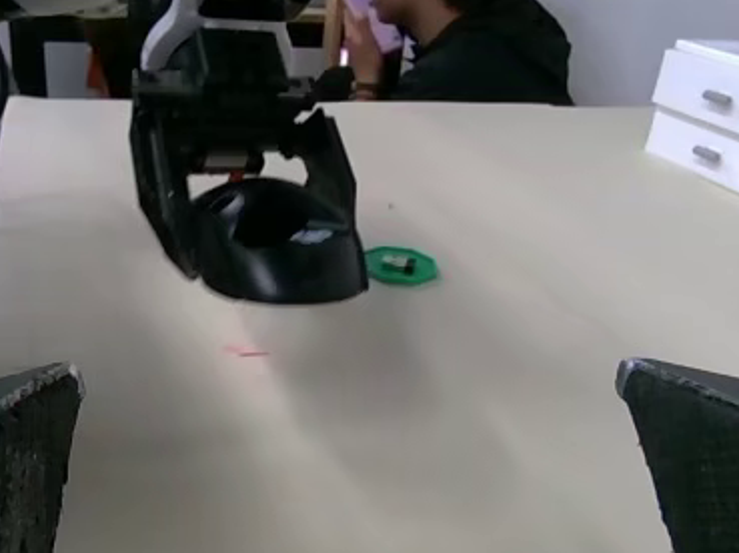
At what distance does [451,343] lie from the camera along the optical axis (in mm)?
405

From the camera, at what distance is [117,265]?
44.1cm

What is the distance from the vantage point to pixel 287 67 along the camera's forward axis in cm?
31.9

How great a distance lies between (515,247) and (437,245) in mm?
54

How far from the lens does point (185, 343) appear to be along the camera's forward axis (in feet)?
1.212

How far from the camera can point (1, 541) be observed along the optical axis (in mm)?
68

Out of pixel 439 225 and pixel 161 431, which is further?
pixel 439 225

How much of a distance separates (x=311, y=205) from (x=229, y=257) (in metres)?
0.039

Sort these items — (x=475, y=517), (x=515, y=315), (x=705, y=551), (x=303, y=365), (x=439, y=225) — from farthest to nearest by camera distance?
(x=439, y=225), (x=515, y=315), (x=303, y=365), (x=475, y=517), (x=705, y=551)

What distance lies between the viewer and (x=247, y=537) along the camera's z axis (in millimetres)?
256

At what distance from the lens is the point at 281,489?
28.2cm

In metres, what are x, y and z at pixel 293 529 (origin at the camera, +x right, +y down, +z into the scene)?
(-0.025, 0.086, 0.262)

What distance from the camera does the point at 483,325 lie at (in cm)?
42.9

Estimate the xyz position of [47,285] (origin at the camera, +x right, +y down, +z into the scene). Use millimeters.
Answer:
(-172, 4, 407)

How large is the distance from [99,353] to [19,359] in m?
0.035

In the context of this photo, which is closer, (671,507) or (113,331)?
(671,507)

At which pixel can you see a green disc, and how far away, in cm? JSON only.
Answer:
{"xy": [395, 265], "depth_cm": 47.5}

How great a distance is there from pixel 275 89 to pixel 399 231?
0.783 feet
